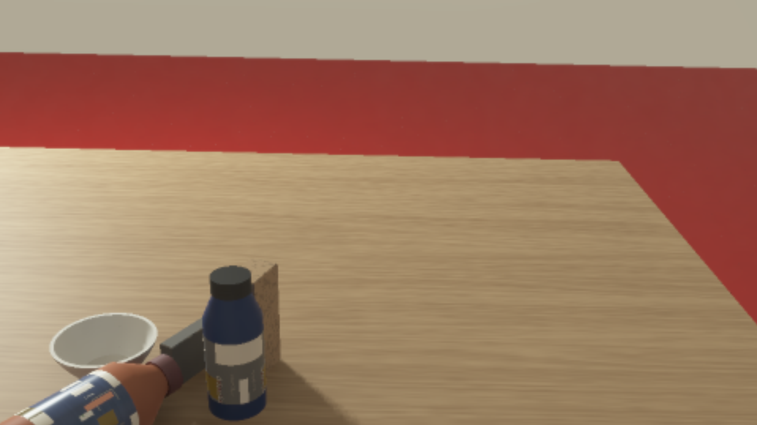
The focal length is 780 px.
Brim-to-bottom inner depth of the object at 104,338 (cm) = 3 centimetres
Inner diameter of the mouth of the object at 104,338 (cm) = 8 centimetres
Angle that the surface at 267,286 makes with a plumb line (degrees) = 0°
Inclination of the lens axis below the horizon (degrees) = 23°
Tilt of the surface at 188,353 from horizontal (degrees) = 90°
